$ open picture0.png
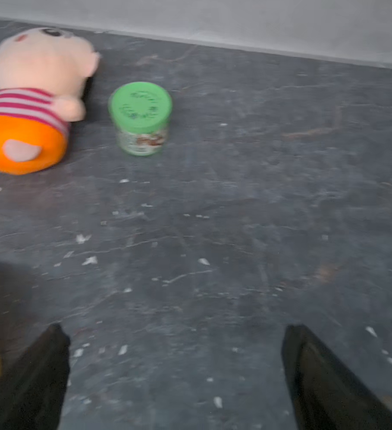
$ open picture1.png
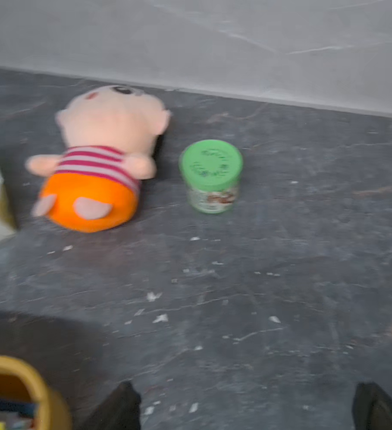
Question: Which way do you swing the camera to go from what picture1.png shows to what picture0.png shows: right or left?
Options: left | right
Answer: right

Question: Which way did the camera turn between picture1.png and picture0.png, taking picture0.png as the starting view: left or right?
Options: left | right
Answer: left

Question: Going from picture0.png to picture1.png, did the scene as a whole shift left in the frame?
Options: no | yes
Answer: no

